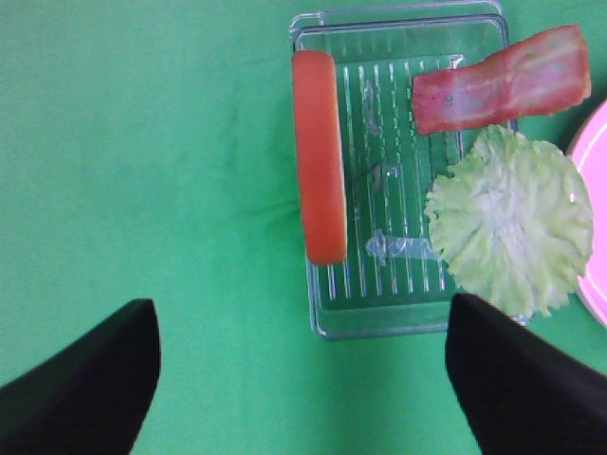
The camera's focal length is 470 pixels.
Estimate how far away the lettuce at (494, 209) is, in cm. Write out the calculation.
Real span ~ 11.2 cm
Edge pixels: (436, 177), (587, 262)
Span in the image = sqrt((587 - 436)**2 + (262 - 177)**2) = 173 px
Distance = focal length * real span / span in the image = 470 * 11.2 / 173 = 30.4 cm
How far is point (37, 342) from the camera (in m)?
0.319
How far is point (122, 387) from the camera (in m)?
0.098
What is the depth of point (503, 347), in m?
0.093
